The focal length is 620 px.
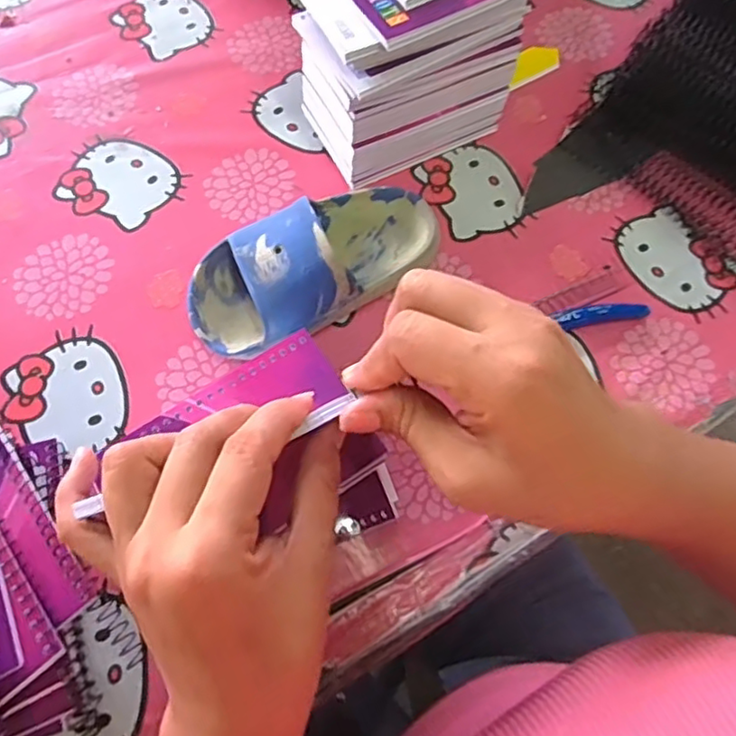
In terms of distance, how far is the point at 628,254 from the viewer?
0.46m

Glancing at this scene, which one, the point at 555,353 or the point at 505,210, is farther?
the point at 505,210

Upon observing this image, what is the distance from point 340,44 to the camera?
34.6 centimetres

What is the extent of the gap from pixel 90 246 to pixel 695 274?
0.43 metres

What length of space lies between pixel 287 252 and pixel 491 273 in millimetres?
150

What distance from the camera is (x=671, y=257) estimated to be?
45.8 cm

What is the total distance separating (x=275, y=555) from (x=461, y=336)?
100mm

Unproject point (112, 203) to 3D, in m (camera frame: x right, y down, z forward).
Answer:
(-0.189, -0.122, 0.431)

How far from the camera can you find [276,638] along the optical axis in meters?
0.22

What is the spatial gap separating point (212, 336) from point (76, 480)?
6.27 inches

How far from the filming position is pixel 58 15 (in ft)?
1.56

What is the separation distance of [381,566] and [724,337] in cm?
27.5

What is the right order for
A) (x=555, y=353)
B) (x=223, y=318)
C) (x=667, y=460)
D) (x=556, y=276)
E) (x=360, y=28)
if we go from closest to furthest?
1. (x=555, y=353)
2. (x=667, y=460)
3. (x=360, y=28)
4. (x=223, y=318)
5. (x=556, y=276)

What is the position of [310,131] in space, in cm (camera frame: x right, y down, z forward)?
(-4.6, -18.7, 46.4)

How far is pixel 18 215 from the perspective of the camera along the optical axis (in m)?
0.42

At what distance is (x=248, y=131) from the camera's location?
45.9 centimetres

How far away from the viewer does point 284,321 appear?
0.38 meters

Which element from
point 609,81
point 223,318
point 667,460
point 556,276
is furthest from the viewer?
point 609,81

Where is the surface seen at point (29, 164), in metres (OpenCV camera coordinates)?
(-0.257, -0.154, 0.432)

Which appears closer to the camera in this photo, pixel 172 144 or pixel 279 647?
pixel 279 647

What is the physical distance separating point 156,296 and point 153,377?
0.06 metres

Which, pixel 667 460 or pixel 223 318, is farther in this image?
pixel 223 318

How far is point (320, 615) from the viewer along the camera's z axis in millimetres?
236
